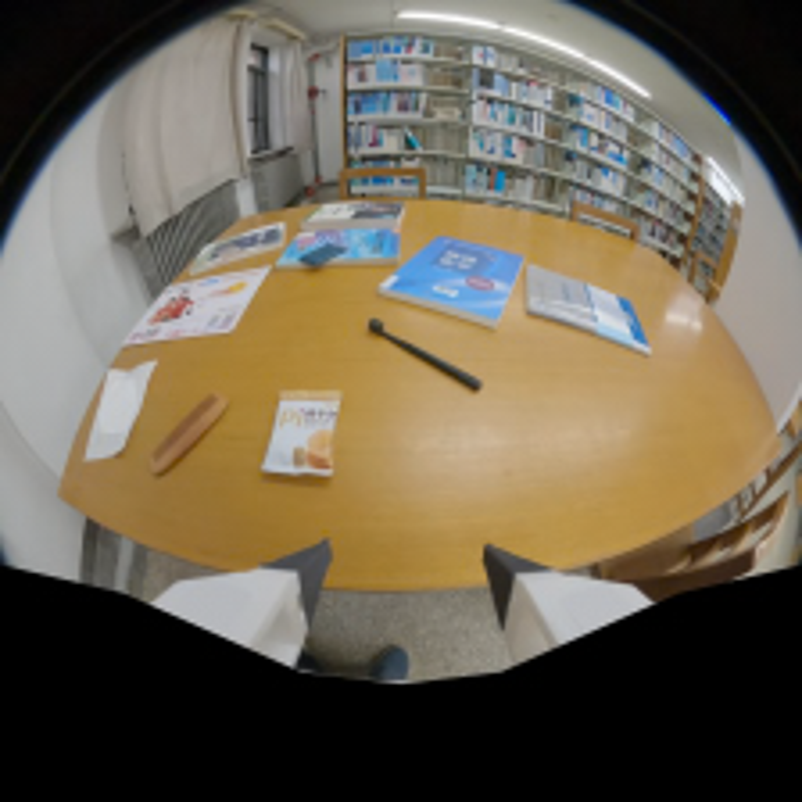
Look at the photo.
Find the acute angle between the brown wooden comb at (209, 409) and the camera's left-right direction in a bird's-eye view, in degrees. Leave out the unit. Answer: 56
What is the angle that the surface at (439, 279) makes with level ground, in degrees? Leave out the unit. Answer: 0
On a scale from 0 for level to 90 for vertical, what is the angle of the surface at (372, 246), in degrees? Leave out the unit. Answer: 1
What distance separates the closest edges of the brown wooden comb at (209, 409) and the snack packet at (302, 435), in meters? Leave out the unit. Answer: 0.073
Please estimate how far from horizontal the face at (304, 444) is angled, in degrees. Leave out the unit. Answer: 4
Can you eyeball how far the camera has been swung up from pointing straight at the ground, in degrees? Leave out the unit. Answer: 39
